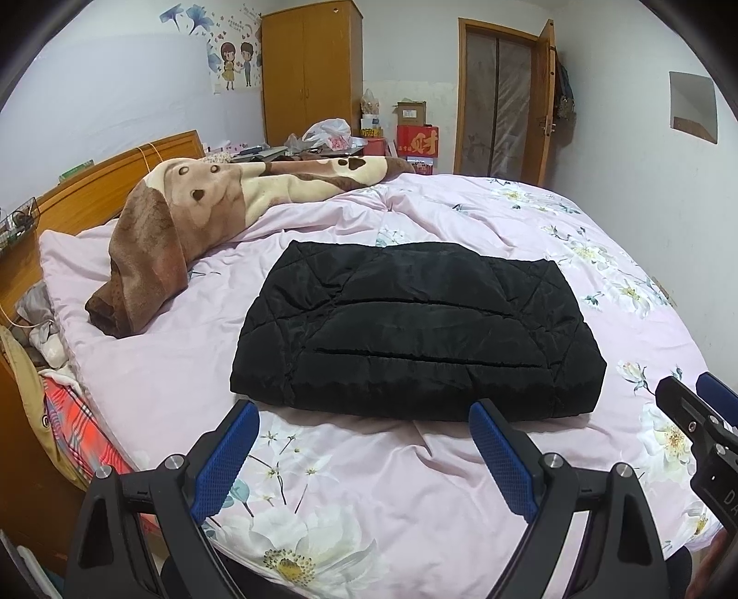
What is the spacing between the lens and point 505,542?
0.683ft

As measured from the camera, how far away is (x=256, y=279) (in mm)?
601

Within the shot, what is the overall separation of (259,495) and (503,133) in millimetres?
3494

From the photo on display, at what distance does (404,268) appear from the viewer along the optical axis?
0.379 meters

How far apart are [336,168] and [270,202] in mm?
392

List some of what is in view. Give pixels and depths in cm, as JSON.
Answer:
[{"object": "black jacket", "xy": [415, 332], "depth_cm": 32.0}, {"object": "bed", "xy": [369, 484], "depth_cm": 27.4}]

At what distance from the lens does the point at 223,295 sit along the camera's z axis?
0.565 metres

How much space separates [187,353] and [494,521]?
0.519m

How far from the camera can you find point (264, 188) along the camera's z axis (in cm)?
77.2

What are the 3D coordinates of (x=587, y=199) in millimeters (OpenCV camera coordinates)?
(1734, -960, 1558)

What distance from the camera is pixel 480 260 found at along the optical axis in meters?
0.398

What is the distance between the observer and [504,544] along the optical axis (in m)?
0.207

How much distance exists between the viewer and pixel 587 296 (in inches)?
20.53

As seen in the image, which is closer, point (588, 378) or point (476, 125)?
point (588, 378)

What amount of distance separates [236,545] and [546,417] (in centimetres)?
38.8

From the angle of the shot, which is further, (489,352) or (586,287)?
(586,287)

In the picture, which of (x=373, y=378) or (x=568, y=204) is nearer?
(x=373, y=378)

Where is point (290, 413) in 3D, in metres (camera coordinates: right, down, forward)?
(-0.096, 0.116, 0.340)
